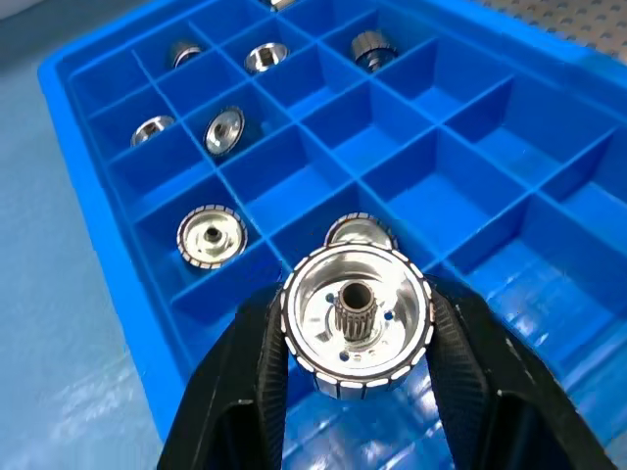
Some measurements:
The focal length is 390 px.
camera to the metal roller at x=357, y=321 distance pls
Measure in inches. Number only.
3.5

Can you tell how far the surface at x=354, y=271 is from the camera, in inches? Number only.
4.0

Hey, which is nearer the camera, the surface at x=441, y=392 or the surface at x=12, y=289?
surface at x=441, y=392

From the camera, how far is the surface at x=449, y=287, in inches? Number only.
3.6

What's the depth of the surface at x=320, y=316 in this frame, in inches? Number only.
3.8

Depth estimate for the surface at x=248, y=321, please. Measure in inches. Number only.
3.3

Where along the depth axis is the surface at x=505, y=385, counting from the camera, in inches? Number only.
2.5

